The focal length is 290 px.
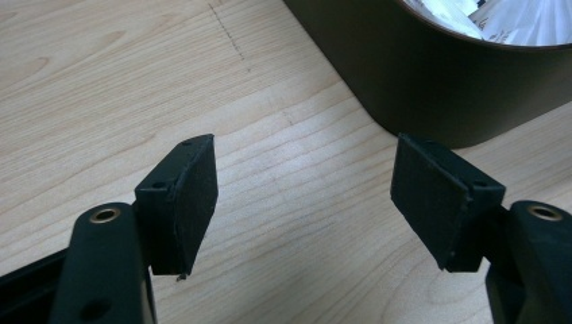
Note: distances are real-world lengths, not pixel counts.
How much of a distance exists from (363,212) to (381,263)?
0.074ft

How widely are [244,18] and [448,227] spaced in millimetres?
183

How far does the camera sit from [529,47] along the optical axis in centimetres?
9.0

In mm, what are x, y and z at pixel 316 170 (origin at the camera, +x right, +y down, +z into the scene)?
(15, 4, 143)

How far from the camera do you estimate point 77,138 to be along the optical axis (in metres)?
0.159

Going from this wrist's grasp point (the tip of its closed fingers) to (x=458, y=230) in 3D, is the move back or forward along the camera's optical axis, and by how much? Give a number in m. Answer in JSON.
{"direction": "back", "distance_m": 0.038}

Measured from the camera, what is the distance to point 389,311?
11.4 cm

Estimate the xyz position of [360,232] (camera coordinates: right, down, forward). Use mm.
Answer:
(33, 31, 128)

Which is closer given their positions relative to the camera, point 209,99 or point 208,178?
point 208,178

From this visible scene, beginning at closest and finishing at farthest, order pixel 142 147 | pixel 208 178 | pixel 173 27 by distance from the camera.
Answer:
1. pixel 208 178
2. pixel 142 147
3. pixel 173 27

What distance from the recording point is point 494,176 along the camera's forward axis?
13.7 centimetres

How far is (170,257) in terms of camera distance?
0.069 meters

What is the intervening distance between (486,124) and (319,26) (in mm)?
101

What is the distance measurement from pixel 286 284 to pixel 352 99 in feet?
0.331

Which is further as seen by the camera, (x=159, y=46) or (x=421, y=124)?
(x=159, y=46)

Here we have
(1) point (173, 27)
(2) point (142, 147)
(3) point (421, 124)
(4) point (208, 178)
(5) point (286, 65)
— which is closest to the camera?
(4) point (208, 178)

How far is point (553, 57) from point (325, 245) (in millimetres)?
102

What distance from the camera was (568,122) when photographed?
14.8 centimetres

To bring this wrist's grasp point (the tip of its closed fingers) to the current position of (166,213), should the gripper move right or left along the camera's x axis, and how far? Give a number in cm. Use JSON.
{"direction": "left", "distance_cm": 3.1}

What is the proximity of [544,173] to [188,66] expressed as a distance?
0.648 ft

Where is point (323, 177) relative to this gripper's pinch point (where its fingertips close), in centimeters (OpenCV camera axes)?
(1.3, 1.2, 3.3)

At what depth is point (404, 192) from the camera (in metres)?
0.092

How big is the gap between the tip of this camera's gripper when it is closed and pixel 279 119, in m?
0.054

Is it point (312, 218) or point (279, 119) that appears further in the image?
point (279, 119)

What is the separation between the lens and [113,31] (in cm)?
20.0

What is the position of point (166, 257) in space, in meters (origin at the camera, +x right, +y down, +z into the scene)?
(-0.028, 0.022, 0.069)

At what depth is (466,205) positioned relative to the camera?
6.7 centimetres
